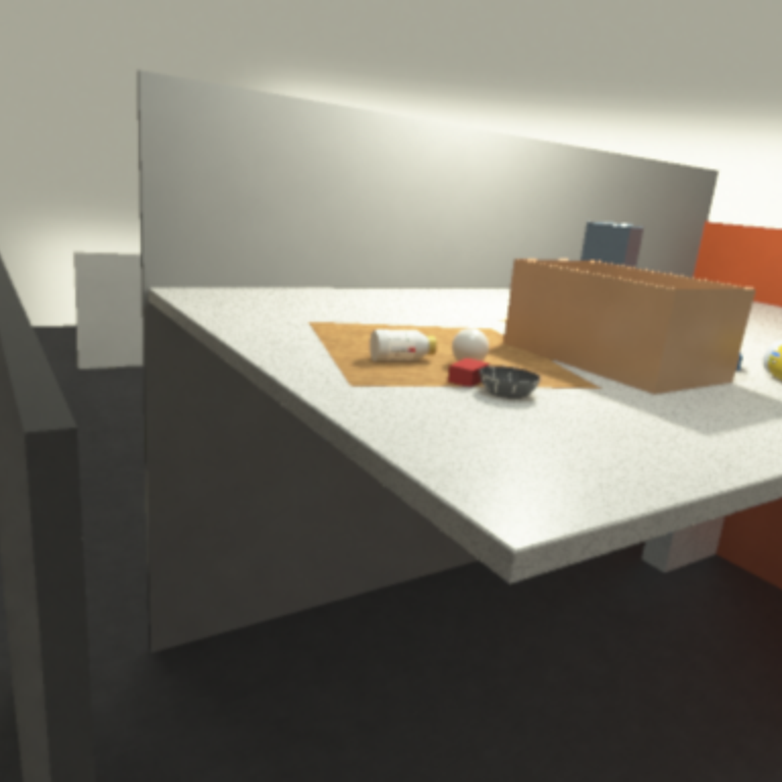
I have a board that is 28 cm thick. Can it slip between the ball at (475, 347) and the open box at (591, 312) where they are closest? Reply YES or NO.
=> NO
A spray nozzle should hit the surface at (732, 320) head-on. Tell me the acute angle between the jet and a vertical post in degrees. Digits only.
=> 90
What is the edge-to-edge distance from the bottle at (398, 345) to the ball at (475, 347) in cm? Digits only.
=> 2
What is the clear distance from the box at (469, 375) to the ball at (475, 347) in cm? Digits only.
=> 3
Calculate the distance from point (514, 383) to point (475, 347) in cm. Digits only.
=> 15
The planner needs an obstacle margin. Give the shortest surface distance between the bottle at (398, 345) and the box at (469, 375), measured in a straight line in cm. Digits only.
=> 7
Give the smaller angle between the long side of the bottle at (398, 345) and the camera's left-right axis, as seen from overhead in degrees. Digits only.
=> 20
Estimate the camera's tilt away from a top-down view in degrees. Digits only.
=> 73
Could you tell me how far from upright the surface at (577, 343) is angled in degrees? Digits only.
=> 0
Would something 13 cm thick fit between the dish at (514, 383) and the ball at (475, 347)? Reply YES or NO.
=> NO
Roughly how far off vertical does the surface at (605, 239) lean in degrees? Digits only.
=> 0
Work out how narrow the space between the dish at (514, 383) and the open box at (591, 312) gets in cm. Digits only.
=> 18
